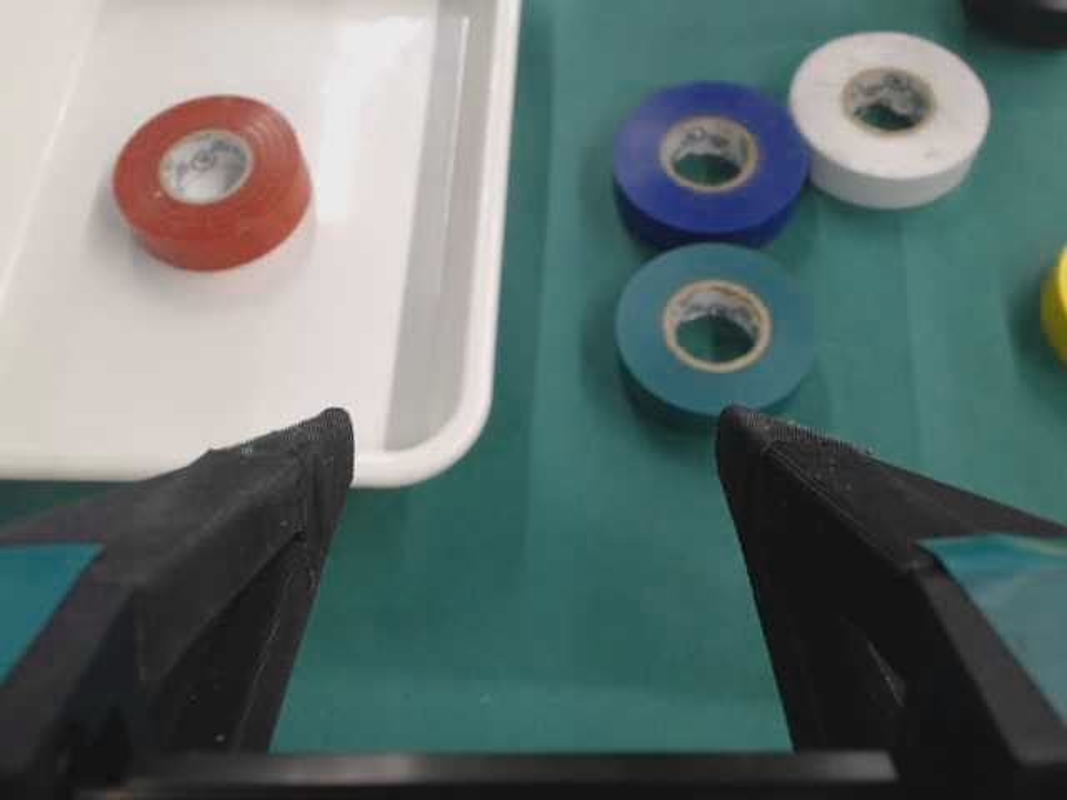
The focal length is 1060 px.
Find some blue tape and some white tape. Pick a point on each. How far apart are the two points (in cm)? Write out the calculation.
Blue tape: pixel (669, 212), depth ≈ 40.2 cm
White tape: pixel (891, 112), depth ≈ 44.2 cm
Difference in the image plane ≈ 10.9 cm
Depth difference = 44.2 − 40.2 = 4.0 cm
Total distance = √(difference in the image plane² + depth difference²) = √(10.9² + 4.0²) = 11.6 cm
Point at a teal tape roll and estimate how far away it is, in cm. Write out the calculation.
Pixel: (694, 287)
Opposite edges: (621, 357), (807, 303)
Size in the image = √((807 − 621)² + (357 − 303)²) = 194 px
True size ≈ 7.0 cm
Depth = focal length × true size / size in the image = 1060 × 7.0 / 194 = 38.2 cm
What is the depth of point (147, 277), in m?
0.420
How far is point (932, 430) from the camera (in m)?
0.375
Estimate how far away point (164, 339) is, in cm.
40.6
